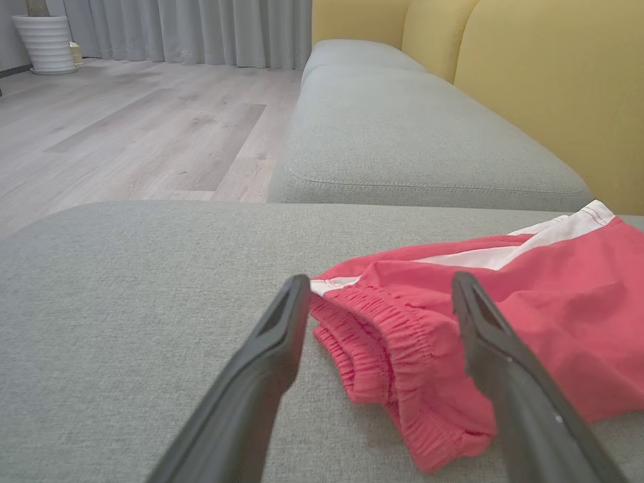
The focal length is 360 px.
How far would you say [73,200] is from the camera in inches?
46.87

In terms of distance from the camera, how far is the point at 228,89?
262.7 centimetres

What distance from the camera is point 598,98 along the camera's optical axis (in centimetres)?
61.0

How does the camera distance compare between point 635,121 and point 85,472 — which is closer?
point 85,472

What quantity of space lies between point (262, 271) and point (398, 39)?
2.680 meters

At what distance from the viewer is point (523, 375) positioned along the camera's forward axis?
0.065m

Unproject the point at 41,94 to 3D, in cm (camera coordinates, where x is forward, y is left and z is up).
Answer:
(231.2, 162.6, 85.8)

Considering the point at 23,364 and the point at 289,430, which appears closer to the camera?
the point at 289,430

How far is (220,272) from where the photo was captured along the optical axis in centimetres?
28.7

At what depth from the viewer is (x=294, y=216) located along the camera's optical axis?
38.1 cm

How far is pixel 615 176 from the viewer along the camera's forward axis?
563 mm

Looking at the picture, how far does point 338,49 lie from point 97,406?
6.626 feet

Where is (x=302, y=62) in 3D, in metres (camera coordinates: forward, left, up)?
(3.444, 0.172, 1.666)

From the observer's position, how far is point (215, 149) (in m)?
1.606

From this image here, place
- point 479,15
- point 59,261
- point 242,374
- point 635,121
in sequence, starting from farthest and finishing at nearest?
point 479,15
point 635,121
point 59,261
point 242,374

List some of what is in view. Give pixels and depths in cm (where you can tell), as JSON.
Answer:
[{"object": "garment", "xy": [570, 318]}, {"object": "wooden floor", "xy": [56, 134], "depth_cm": 170.0}]

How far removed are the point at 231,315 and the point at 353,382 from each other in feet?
0.339

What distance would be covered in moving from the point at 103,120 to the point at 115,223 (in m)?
1.845
